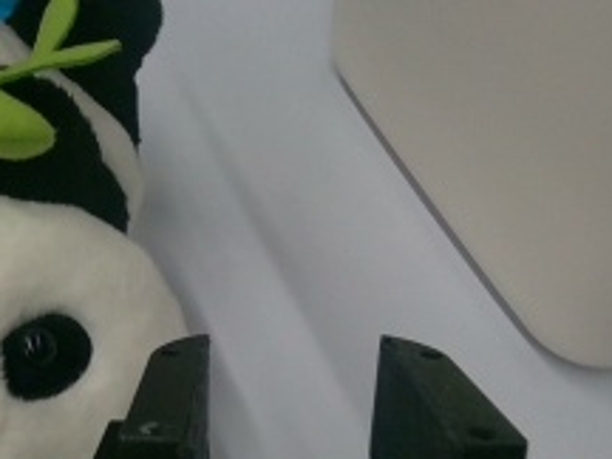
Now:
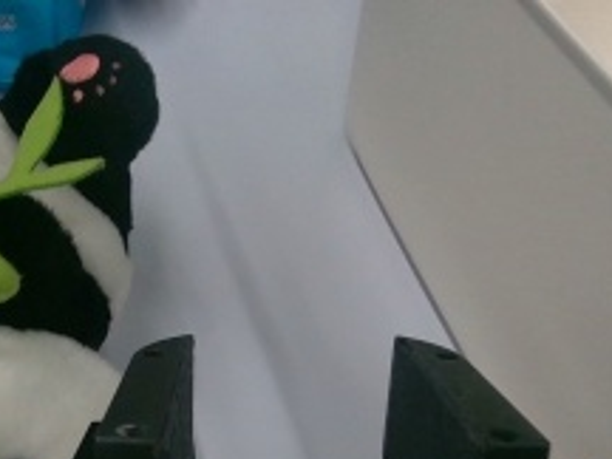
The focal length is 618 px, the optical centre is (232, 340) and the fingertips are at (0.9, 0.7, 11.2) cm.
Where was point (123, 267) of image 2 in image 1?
[135, 169]
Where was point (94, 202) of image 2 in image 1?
[106, 107]
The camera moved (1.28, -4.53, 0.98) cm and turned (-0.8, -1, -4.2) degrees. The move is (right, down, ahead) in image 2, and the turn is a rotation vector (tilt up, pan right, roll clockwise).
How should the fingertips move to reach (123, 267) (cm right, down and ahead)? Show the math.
In image 1: (135, 169)
Lens distortion: small
With the camera's turn undone = (135, 169) rotated by (0.8, 1, 4.2) degrees = (159, 154)
Shift in y = 154 − 267 = -113 px
Pixels from centre = 154 − 340 = -186 px
Depth = (focal length × move down − pixels from centre × move ahead) / shift = (618 × (-4.53) − (-186) × 0.98) / (-113) = (-2799.54 − (-182.28)) / (-113) = -2617.26 / (-113) = 23.2 cm
Right of the camera = (x − centre x) × depth / focal length = (123 − 232) × 23.2 / 618 = -4.1 cm
Down from the camera = (y − centre y) × depth / focal length = (267 − 340) × 23.2 / 618 = -2.7 cm
Offset = (right, down, depth) − fingertips = (-4.1, -2.7, 23.2) − (0.9, 0.7, 11.2) = (-5.0, -3.4, 12.0) cm
Between the fingers? no
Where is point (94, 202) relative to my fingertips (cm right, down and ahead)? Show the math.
In image 1: (106, 107)
Lens distortion: small
With the camera's turn undone = (106, 107) rotated by (0.8, 1, 4.2) degrees = (134, 90)
Shift in y = 90 − 202 = -112 px
Pixels from centre = 90 − 340 = -250 px
Depth = (focal length × move down − pixels from centre × move ahead) / shift = (618 × (-4.53) − (-250) × 0.98) / (-112) = (-2799.54 − (-245)) / (-112) = -2554.54 / (-112) = 22.8 cm
Right of the camera = (x − centre x) × depth / focal length = (94 − 232) × 22.8 / 618 = -5.1 cm
Down from the camera = (y − centre y) × depth / focal length = (202 − 340) × 22.8 / 618 = -5.1 cm
Offset = (right, down, depth) − fingertips = (-5.1, -5.1, 22.8) − (0.9, 0.7, 11.2) = (-6.0, -5.8, 11.6) cm
Between the fingers? no
